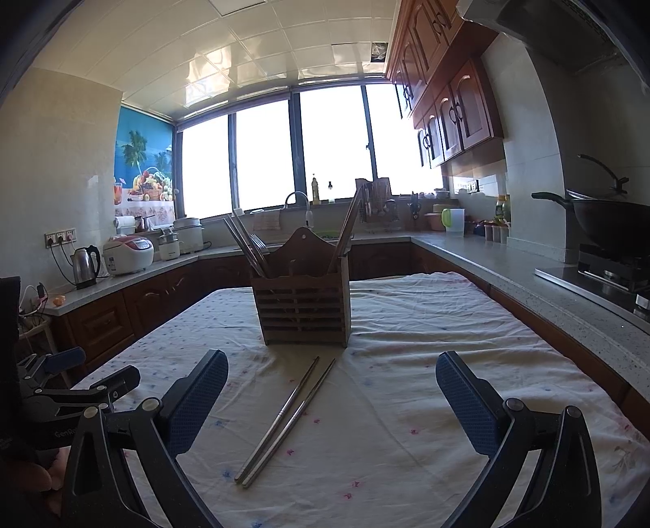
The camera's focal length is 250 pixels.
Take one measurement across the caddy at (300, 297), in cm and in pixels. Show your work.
Real size ≈ 19.3 cm
Endpoints: (299, 227), (301, 344)
Size in pixels = √((301 - 299)² + (344 - 227)²) = 117 px
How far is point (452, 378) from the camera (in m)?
0.09
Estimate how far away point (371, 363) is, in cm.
32.3
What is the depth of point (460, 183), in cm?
170.2
